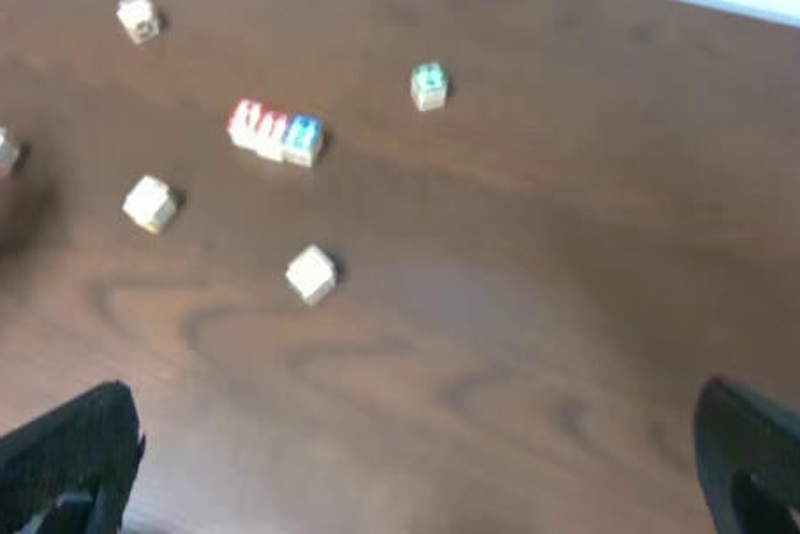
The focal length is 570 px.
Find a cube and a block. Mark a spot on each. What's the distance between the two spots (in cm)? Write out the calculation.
Cube: pixel (152, 200), depth ~ 53.3 cm
Block: pixel (312, 277), depth ~ 50.1 cm
Difference in the image plane ~ 17.0 cm
Depth difference = 53.3 - 50.1 = 3.2 cm
Distance = sqrt(difference in the image plane**2 + depth difference**2) = sqrt(17.0**2 + 3.2**2) = 17.3 cm
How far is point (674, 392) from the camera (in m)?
0.49
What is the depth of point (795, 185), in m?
0.59
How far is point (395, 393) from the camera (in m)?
0.48
